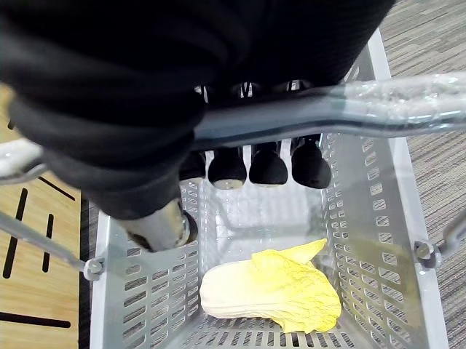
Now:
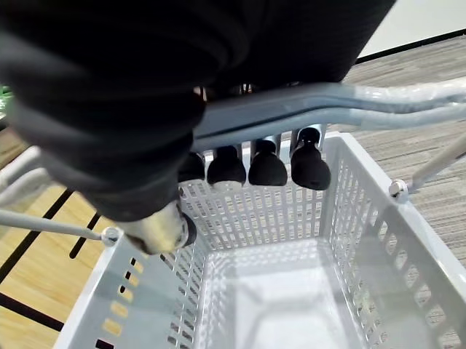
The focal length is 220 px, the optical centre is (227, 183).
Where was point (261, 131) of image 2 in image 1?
moved
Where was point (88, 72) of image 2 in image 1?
on the gripper
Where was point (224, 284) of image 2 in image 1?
hidden
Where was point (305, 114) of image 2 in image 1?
moved
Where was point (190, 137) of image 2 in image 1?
on the gripper
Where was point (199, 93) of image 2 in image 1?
on the gripper
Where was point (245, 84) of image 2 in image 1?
on the gripper
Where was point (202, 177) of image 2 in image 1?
on the gripper
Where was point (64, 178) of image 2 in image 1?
on the gripper
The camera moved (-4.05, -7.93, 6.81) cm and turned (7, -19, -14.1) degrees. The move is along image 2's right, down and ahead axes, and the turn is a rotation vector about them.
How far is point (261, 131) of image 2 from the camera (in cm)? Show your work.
Match in image 1: it moved, so can't triangulate
Depth ≈ 7.3 cm
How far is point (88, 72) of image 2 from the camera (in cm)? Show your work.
Match in image 1: it moves with the camera, so can't triangulate
Depth ≈ 3.9 cm
